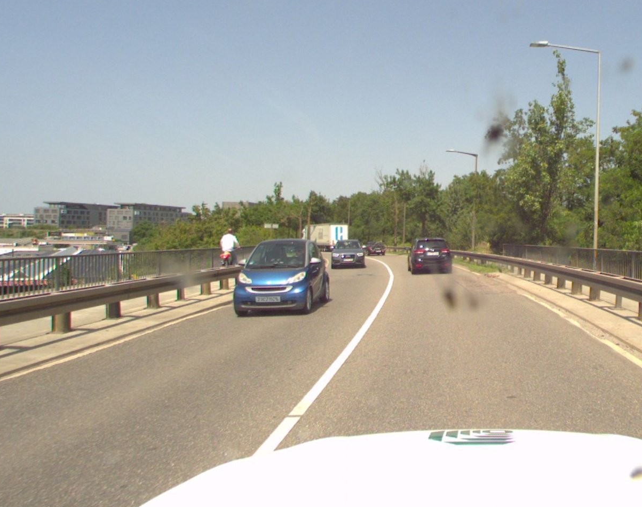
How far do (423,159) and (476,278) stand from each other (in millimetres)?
31155

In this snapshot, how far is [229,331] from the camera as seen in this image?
376 inches

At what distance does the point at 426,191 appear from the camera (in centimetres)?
4608

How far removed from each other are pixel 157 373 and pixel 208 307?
5.74 metres

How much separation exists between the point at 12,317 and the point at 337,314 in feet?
16.5

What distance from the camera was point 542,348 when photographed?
6.47 metres

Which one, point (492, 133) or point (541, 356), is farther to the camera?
point (492, 133)

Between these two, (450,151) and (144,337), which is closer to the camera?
(144,337)

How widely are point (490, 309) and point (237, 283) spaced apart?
9102 millimetres

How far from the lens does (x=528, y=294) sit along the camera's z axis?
12286 mm

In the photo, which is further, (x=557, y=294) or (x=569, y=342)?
(x=557, y=294)

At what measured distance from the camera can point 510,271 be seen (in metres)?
19.9

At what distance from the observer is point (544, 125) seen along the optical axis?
24.4 metres

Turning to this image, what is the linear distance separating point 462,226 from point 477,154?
479 inches

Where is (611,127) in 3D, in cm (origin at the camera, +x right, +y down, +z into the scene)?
(1773, -767, 2830)

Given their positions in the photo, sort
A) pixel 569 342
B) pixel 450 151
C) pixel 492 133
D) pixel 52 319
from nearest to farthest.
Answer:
pixel 569 342 → pixel 52 319 → pixel 492 133 → pixel 450 151

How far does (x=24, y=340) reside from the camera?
8.89 meters

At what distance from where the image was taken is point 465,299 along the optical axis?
11.9 meters

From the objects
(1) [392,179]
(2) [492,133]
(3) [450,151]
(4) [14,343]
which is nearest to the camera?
(4) [14,343]

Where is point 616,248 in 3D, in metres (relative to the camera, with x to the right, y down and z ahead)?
(10.43, -0.12, 16.43)

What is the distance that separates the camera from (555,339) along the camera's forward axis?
697 centimetres

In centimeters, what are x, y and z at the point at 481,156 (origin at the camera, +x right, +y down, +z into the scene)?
(1344, -811, 4154)

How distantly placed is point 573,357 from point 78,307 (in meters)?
7.38
